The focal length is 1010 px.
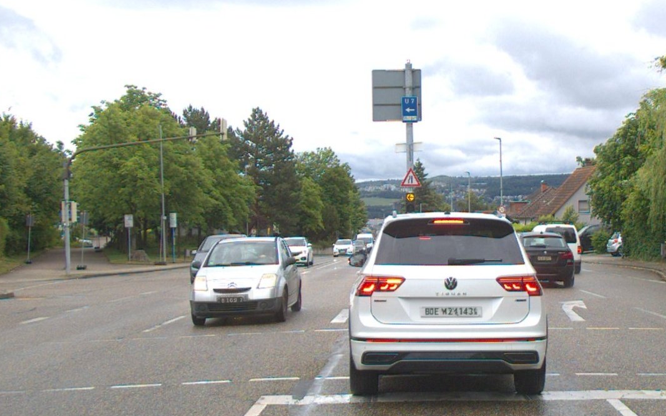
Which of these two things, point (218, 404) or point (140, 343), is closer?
point (218, 404)

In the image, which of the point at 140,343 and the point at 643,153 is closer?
the point at 140,343

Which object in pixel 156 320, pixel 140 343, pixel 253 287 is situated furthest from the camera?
pixel 156 320

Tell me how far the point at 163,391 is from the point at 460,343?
3.43m

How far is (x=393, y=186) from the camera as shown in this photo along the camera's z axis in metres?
40.8

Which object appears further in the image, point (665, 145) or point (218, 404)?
point (665, 145)

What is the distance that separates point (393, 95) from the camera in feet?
134

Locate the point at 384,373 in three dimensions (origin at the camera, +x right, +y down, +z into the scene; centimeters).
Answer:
(47, 144, 916)

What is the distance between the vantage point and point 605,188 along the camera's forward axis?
171 feet

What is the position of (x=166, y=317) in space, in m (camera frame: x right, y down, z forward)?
(-3.34, 2.10, 20.83)

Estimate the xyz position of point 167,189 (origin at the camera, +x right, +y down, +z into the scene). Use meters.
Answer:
(-10.34, -1.08, 65.10)

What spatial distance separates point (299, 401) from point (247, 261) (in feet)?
35.8

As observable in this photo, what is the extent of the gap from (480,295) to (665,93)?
38.7 metres

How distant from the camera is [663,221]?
44.4 meters

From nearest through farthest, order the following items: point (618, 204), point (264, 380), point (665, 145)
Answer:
point (264, 380), point (665, 145), point (618, 204)

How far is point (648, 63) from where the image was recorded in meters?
44.9

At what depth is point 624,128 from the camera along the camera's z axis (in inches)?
2048

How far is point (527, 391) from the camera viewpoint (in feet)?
29.3

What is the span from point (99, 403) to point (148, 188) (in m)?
55.3

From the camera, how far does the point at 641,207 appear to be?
147 ft

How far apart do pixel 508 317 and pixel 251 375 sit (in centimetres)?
345

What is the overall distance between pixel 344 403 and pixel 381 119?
107 feet

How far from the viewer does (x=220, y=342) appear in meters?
14.9
